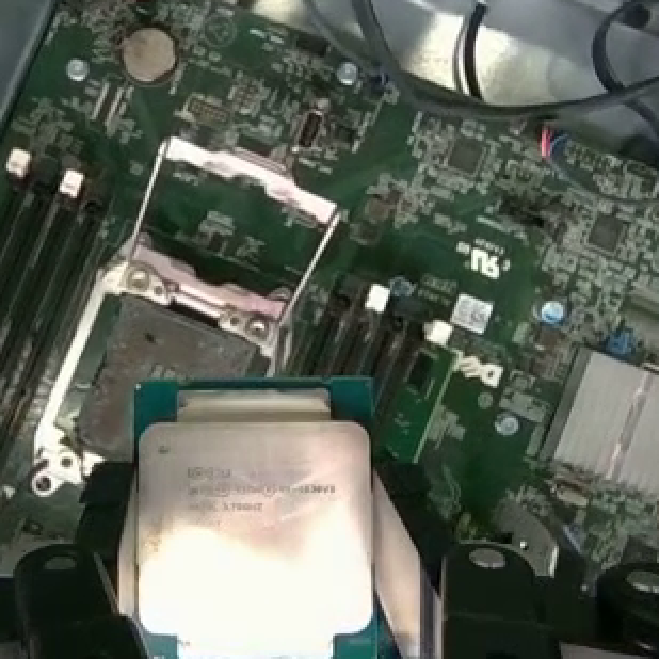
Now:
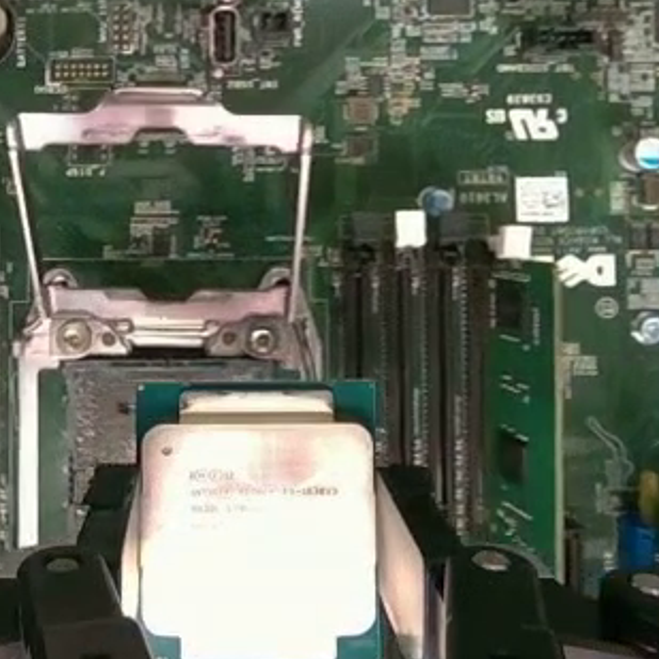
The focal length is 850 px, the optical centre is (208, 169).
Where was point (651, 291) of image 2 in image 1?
[518, 401]
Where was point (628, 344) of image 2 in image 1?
[489, 429]
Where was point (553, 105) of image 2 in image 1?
[503, 256]
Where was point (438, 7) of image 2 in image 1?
[454, 163]
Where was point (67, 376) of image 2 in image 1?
[122, 303]
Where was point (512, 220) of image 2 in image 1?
[446, 319]
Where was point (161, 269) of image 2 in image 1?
[207, 259]
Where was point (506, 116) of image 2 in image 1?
[470, 251]
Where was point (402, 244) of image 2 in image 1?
[369, 305]
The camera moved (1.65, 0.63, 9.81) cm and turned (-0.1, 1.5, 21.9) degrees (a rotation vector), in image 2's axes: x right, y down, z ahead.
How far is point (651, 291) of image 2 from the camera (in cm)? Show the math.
Match in image 1: (518, 401)
Lens distortion: small
With the camera's turn undone = (518, 401) rotated by (0.1, -1.5, -21.9) degrees = (556, 270)
Disparity in x = 556 − 651 = -95 px
Pixels from centre = 556 − 208 = 348 px
Depth = (focal length × move right − pixels from centre × move ahead) / disparity = (850 × 1.65 − 348 × 9.81) / (-95) = (1402.5 − 3413.88) / (-95) = -2011.38 / (-95) = 21.2 cm
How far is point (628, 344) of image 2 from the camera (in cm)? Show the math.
Match in image 1: (489, 429)
Lens distortion: small
With the camera's turn undone = (489, 429) rotated by (0.1, -1.5, -21.9) degrees = (540, 307)
Disparity in x = 540 − 628 = -88 px
Pixels from centre = 540 − 208 = 332 px
Depth = (focal length × move right − pixels from centre × move ahead) / disparity = (850 × 1.65 − 332 × 9.81) / (-88) = (1402.5 − 3256.92) / (-88) = -1854.42 / (-88) = 21.1 cm
